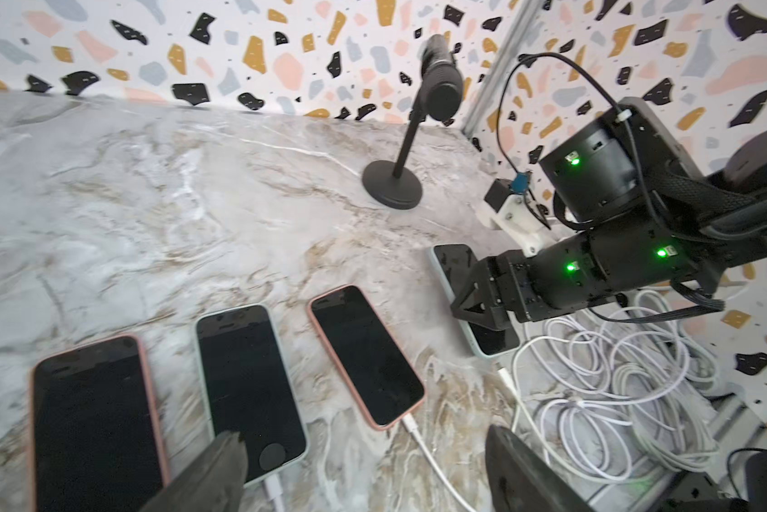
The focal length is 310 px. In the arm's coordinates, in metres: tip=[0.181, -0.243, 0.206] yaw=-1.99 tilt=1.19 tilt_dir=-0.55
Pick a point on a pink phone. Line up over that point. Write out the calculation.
Pink phone: pixel (366, 355)
Going straight down, the gripper lands at: (286, 506)
Error right in the picture ≈ 0.062 m
Error up in the picture ≈ 0.124 m
Picture right, in the arm's axes = (cos(yaw), sin(yaw)) = (cos(-1.99), sin(-1.99)) = (-0.407, -0.913)
Picture up, in the arm's axes = (-sin(yaw), cos(yaw)) = (0.913, -0.407)
Move = error right * picture right + error up * picture up = 0.062 * (-0.407, -0.913) + 0.124 * (0.913, -0.407) = (0.088, -0.107) m
New position = tip + move = (0.181, -0.243) + (0.088, -0.107) = (0.269, -0.350) m
Distance to move = sqrt(0.088^2 + (-0.107)^2) = 0.139 m
Already lined up (within 0.02 m)? 0.139 >= 0.02, so no
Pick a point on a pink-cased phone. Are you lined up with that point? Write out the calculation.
Pink-cased phone: pixel (95, 437)
Going straight down, the gripper lands at: (286, 506)
Error right in the picture ≈ -0.146 m
Error up in the picture ≈ 0.035 m
Picture right, in the arm's axes = (cos(yaw), sin(yaw)) = (cos(-1.99), sin(-1.99)) = (-0.407, -0.913)
Picture up, in the arm's axes = (-sin(yaw), cos(yaw)) = (0.913, -0.407)
Move = error right * picture right + error up * picture up = -0.146 * (-0.407, -0.913) + 0.035 * (0.913, -0.407) = (0.091, 0.119) m
New position = tip + move = (0.181, -0.243) + (0.091, 0.119) = (0.272, -0.124) m
Distance to move = sqrt(0.091^2 + 0.119^2) = 0.150 m
Lined up (within 0.02 m)? 0.150 >= 0.02, so no
